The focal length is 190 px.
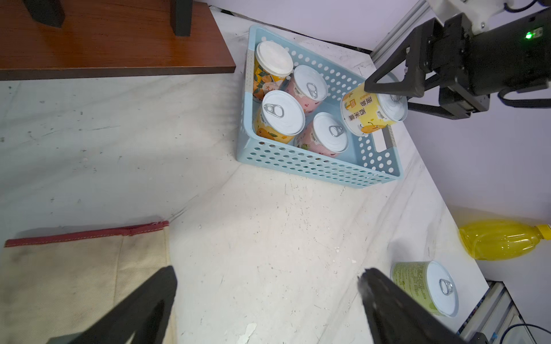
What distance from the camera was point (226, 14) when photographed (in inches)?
16.78

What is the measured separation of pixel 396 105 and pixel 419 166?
37.3cm

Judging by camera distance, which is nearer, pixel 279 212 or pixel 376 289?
pixel 376 289

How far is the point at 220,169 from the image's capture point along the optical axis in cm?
28.8

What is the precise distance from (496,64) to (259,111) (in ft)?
0.85

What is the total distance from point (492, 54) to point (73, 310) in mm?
451

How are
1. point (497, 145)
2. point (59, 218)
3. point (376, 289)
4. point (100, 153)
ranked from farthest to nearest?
1. point (497, 145)
2. point (100, 153)
3. point (59, 218)
4. point (376, 289)

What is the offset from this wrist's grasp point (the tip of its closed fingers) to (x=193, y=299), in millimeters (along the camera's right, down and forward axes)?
(-87, 87, 122)

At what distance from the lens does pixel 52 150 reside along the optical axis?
213 mm

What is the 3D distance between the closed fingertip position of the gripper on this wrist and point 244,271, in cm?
17.5

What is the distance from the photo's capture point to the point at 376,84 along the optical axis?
26.0cm

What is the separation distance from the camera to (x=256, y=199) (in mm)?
296

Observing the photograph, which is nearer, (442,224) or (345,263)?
(345,263)

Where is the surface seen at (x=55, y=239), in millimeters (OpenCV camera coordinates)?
(-200, 61, 179)

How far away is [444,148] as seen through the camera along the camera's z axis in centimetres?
57.4

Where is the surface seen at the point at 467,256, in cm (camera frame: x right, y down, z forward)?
(49.4, 20.5, 48.6)

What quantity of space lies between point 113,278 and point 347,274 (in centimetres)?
31.3

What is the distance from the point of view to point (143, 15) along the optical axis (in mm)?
311

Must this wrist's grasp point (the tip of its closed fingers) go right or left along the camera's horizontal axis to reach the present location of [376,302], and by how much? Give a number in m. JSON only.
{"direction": "right", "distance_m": 0.046}

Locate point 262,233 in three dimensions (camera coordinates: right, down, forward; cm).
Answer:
(-1.3, 8.7, 28.0)

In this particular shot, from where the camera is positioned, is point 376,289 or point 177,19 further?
point 177,19

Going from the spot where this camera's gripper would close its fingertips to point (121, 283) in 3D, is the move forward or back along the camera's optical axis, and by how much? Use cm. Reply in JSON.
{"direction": "forward", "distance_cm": 9.3}

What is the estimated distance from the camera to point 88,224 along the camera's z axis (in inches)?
8.00

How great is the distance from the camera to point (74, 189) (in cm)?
20.9

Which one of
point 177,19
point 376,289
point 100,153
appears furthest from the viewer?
point 177,19

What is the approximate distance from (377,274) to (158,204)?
238mm

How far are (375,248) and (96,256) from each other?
0.41 meters
